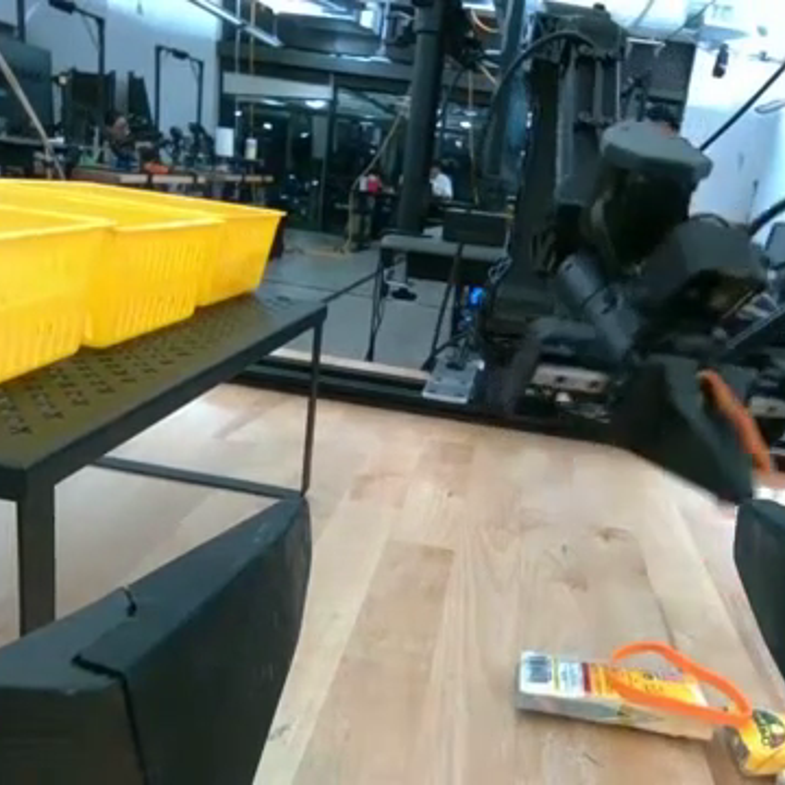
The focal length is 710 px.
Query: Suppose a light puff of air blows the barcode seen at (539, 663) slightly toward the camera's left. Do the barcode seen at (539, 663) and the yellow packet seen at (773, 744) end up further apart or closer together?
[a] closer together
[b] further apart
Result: [b]
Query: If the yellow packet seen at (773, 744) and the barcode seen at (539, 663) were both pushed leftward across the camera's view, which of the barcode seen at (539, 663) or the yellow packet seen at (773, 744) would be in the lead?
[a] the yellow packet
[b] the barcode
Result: [b]
